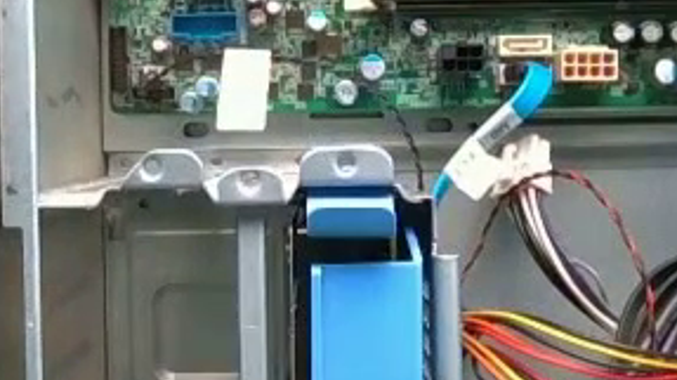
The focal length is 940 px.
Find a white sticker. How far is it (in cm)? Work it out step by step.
Pixel: (246, 67)
Edge pixels: (240, 130), (247, 50)
Size in pixels = sqrt((247 - 240)**2 + (130 - 50)**2) = 80 px
Physical size ~ 2.3 cm
Depth = focal length * physical size / size in pixels = 940 * 2.3 / 80 = 27.0 cm
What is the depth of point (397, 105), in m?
0.311
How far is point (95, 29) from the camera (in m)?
0.306
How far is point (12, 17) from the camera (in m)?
0.164
